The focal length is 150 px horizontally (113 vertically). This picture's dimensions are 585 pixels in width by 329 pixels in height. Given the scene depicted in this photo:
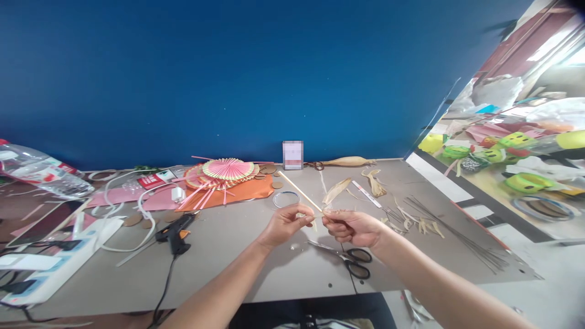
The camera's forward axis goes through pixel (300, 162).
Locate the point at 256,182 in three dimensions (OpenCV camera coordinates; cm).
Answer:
(-15.8, 9.5, 53.7)

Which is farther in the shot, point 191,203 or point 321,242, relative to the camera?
point 191,203

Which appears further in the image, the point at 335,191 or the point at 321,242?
the point at 335,191

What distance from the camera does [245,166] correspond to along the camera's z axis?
1.798 ft

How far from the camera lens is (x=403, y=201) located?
0.471 metres

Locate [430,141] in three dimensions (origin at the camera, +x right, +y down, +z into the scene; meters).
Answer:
(0.489, -0.106, 0.554)

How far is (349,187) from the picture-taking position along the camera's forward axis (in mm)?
515

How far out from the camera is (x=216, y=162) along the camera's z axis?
0.533 meters

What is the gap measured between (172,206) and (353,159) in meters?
0.652

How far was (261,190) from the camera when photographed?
50.4 centimetres

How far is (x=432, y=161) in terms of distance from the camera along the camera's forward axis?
0.561m

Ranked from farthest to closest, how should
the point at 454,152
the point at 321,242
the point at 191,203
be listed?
the point at 454,152
the point at 191,203
the point at 321,242

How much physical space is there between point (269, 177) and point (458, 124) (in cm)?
86.9

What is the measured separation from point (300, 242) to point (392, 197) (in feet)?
1.130

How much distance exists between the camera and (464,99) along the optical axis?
6.711 ft

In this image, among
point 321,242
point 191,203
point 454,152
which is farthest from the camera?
point 454,152

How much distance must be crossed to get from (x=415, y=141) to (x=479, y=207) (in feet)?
1.169

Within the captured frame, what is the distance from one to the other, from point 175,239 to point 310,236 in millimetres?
329

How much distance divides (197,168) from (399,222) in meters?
0.684

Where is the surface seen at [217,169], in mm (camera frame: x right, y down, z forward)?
(-278, 31, 501)

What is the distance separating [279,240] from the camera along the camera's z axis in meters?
0.265

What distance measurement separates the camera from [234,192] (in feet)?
1.629
